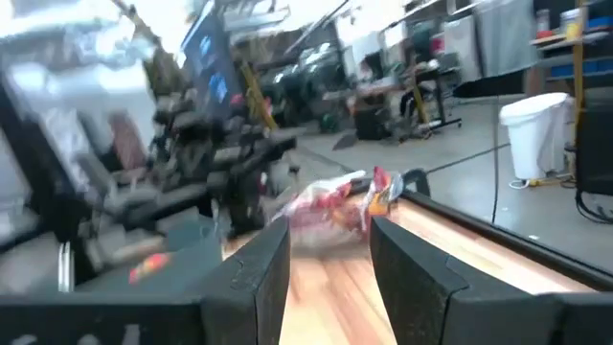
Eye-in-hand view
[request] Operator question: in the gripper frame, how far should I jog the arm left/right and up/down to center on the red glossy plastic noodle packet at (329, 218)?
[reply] 2.9 cm right, then 19.8 cm down
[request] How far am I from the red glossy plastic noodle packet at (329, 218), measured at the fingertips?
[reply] 42.0 cm
